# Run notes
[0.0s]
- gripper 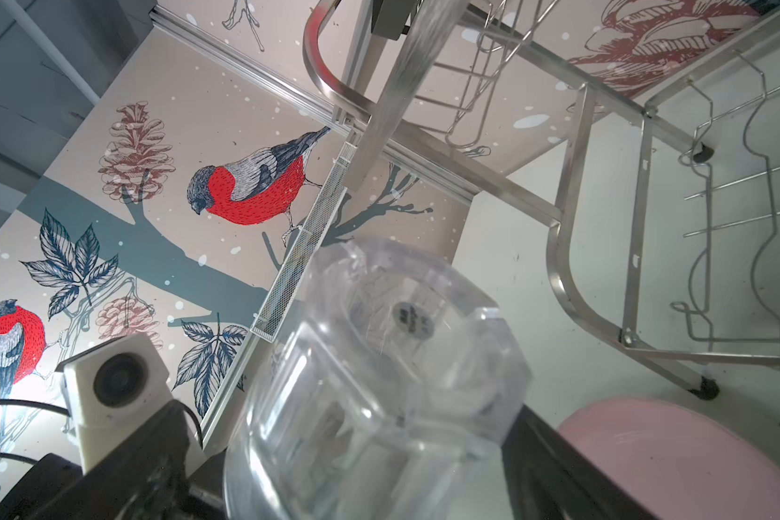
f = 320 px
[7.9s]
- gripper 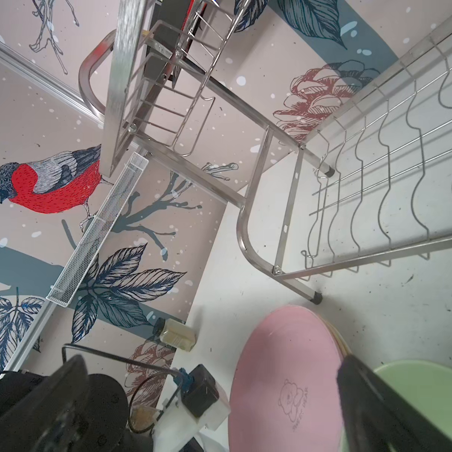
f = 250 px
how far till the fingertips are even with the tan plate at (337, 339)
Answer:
12.4 centimeters.
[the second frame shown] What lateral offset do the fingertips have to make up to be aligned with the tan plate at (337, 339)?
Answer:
13.2 centimeters right.
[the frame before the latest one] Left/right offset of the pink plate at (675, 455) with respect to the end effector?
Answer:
24.1 centimeters right.
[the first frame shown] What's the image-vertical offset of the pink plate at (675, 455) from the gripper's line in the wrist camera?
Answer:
14.9 centimeters down.
